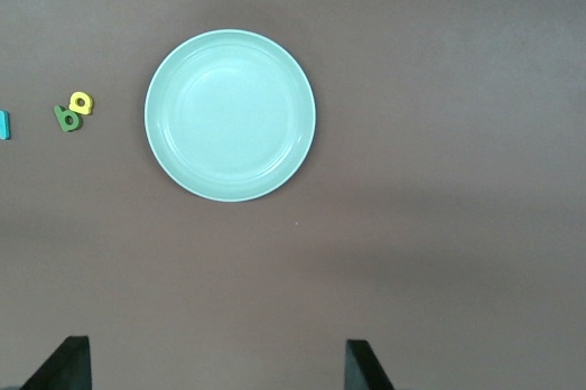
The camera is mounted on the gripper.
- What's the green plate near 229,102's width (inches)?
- I'd say 7.8 inches.
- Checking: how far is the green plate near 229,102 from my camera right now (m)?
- 0.514 meters or so.
